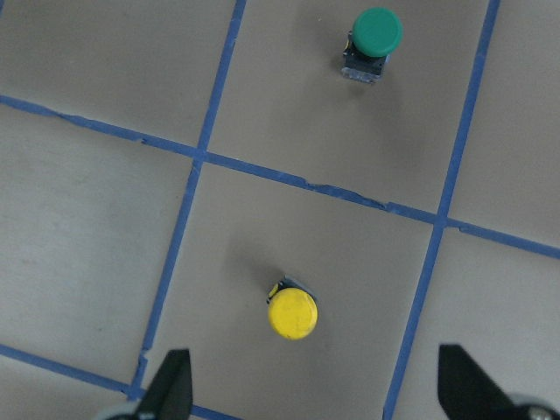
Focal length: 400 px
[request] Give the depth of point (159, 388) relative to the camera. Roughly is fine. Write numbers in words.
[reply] One hundred eighteen millimetres
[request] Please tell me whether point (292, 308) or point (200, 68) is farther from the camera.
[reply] Point (200, 68)
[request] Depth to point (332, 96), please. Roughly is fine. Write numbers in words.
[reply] Three hundred eighty-eight millimetres
